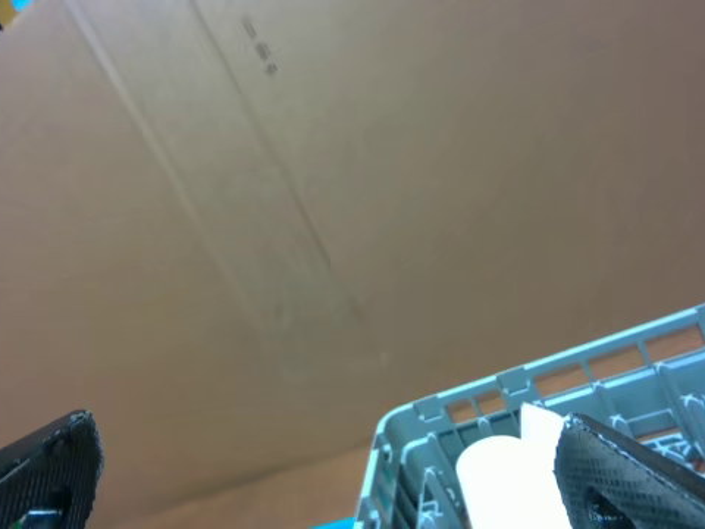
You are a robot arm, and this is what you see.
- In the actual world, the point at [686, 168] is how far from the white dish located at [507, 478]?
[1] 0.043 m [2] 0.417 m [3] 0.091 m [4] 0.195 m
- 2
- Please report the distance between the lens and the white dish located at [507, 478].
[1] 0.477 m [2] 0.333 m
- 2
- How much distance separates the camera from the point at [237, 447]?
[1] 2.080 m [2] 0.747 m [3] 0.447 m [4] 1.246 m
- 2
- Guess how far the point at [389, 163] is from the lens.
[1] 1.917 m [2] 0.325 m [3] 0.588 m [4] 1.062 m
- 3
- Looking at this photo, what's the depth of the point at [49, 254]?
[1] 0.430 m [2] 0.708 m [3] 1.166 m
- 2
- Between the point at [237, 447] and the point at [351, 379], what's the distance?
[1] 0.508 m [2] 0.105 m [3] 0.232 m
- 3
- Camera distance of the point at [103, 360]?
[1] 0.494 m [2] 0.746 m
- 2
- How far away does the point at [351, 379] sit from the point where this was shot?
[1] 0.297 m [2] 1.026 m [3] 0.678 m [4] 0.449 m
- 3
